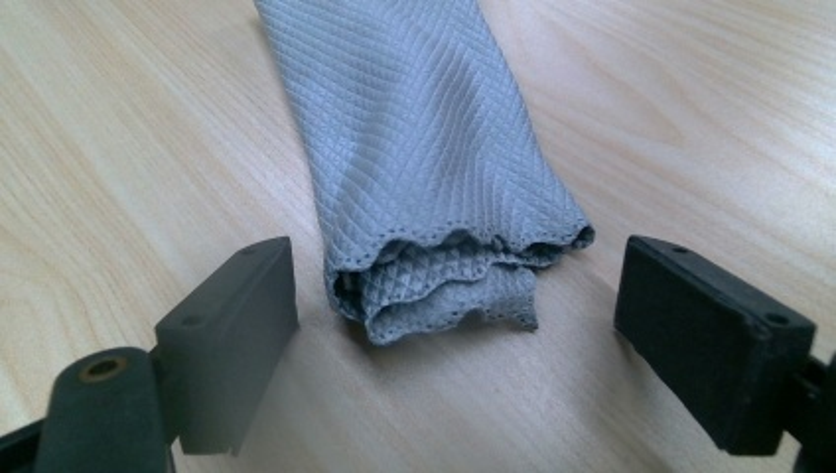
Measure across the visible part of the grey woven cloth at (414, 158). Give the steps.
Physical size ~ 6.5 cm
Opposite edges: (313, 184), (531, 129)
Size in pixels = sqrt((531 - 313)**2 + (184 - 129)**2) = 225 px
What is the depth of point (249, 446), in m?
0.093
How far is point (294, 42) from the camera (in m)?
0.137
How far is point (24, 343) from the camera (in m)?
0.104
